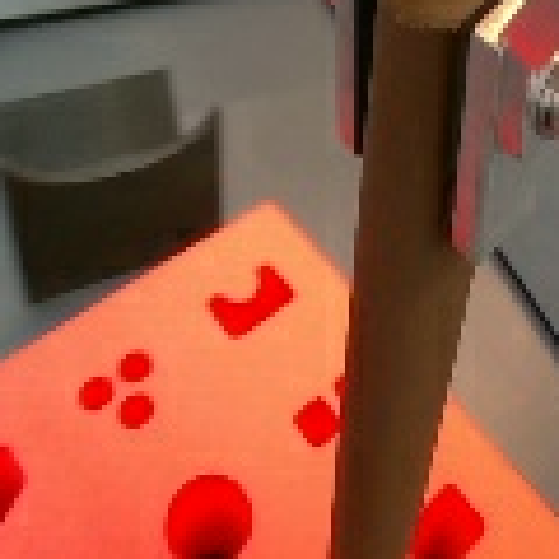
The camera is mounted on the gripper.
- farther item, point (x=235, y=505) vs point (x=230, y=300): point (x=230, y=300)
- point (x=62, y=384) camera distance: 348 mm
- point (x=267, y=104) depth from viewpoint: 569 mm
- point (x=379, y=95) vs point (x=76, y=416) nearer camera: point (x=379, y=95)
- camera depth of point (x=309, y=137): 549 mm
